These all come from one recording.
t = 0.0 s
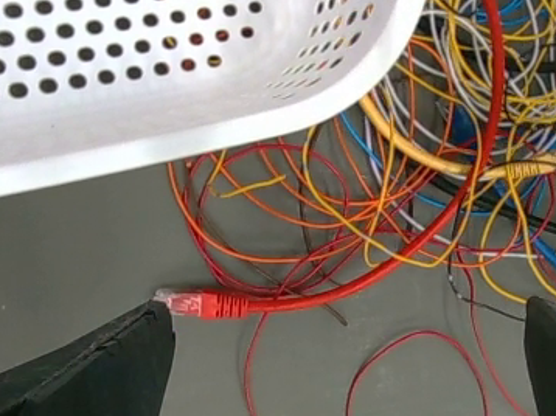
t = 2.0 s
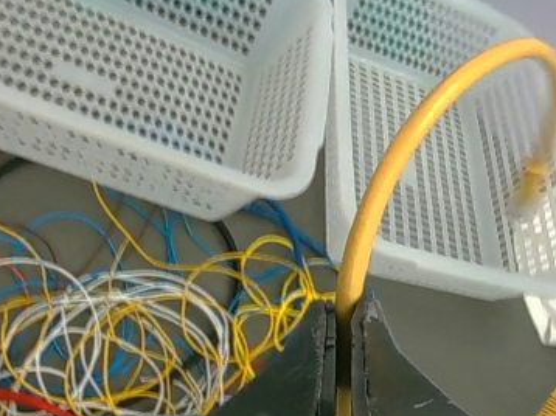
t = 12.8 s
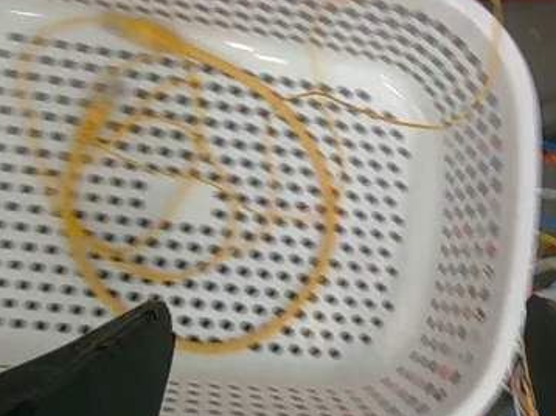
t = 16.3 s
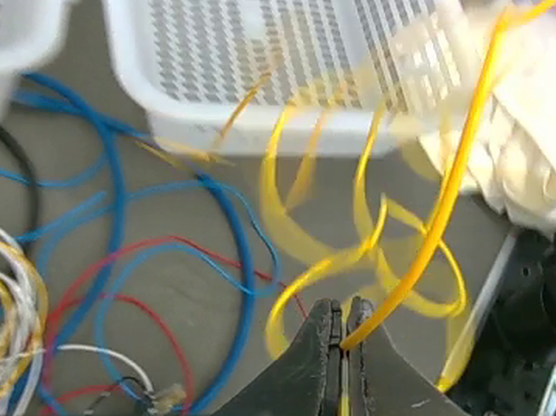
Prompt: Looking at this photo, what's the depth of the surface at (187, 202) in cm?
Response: Looking through the camera, the surface at (187, 202) is about 44.1 centimetres away.

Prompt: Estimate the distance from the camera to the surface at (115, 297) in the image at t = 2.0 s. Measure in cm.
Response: As far as I can tell, the surface at (115, 297) in the image at t = 2.0 s is 43.3 centimetres from the camera.

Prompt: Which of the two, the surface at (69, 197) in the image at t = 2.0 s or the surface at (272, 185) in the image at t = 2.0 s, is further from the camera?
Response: Between the surface at (272, 185) in the image at t = 2.0 s and the surface at (69, 197) in the image at t = 2.0 s, the one that lies farther from the camera is the surface at (69, 197) in the image at t = 2.0 s.

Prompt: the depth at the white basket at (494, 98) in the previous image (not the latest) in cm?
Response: The white basket at (494, 98) in the previous image (not the latest) sits 31.5 centimetres from the camera.

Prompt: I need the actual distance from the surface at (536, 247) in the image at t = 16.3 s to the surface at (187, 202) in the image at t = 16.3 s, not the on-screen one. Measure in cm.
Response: The surface at (536, 247) in the image at t = 16.3 s and the surface at (187, 202) in the image at t = 16.3 s are 30.6 centimetres apart.

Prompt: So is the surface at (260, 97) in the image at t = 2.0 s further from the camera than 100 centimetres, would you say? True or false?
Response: False

